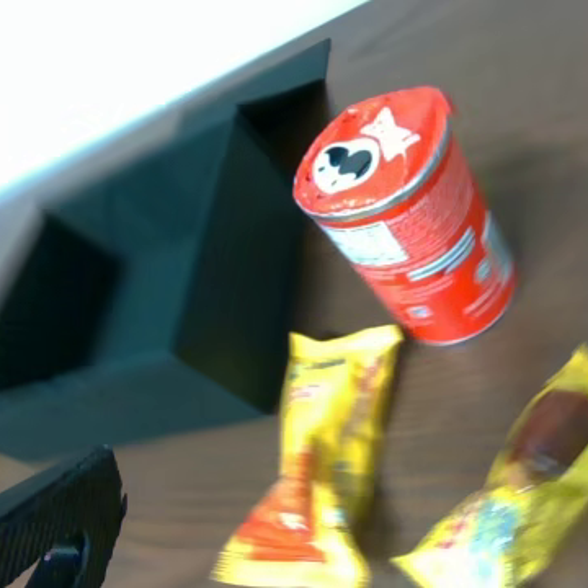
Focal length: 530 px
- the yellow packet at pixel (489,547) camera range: 172 mm.
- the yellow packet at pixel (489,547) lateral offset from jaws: 39 mm to the right.
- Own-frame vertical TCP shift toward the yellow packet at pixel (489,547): Down.
